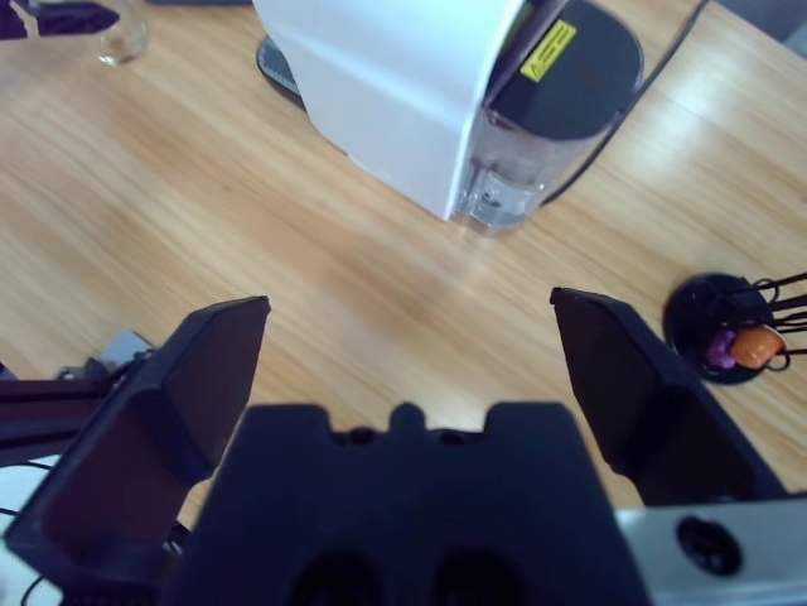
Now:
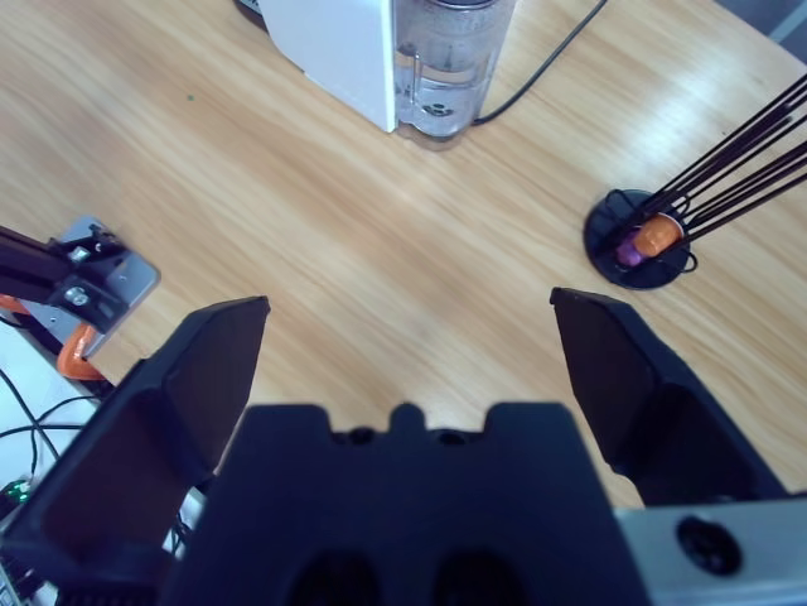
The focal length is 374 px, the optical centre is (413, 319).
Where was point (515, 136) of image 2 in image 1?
[581, 216]
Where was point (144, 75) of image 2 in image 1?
[173, 164]
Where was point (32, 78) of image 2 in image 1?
[46, 168]
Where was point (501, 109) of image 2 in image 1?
[564, 186]
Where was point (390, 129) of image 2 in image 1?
[446, 217]
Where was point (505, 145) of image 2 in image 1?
[569, 226]
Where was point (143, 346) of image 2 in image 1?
hidden
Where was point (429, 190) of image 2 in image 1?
[491, 282]
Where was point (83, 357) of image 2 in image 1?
hidden
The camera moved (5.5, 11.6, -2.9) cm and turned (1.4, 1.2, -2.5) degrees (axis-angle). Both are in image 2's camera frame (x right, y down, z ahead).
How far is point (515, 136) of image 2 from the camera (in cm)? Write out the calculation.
Match in image 1: (581, 216)
Lens distortion: small
Corrected for the turn = (581, 216) rotated by (-1.4, -1.2, 2.5) degrees = (575, 234)
Parallax in y = 234 - 136 = 98 px
Pixels from centre = 234 - 319 = -85 px
Depth = (focal length * move down - pixels from centre * move ahead) / parallax = (374 * 11.6 - (-85) * (-2.9)) / 98 = (4338.4 - 246.5) / 98 = 4091.9 / 98 = 41.8 cm
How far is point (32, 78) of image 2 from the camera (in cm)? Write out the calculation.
Match in image 1: (46, 168)
Lens distortion: too large to triangulate
Depth: about 41.9 cm
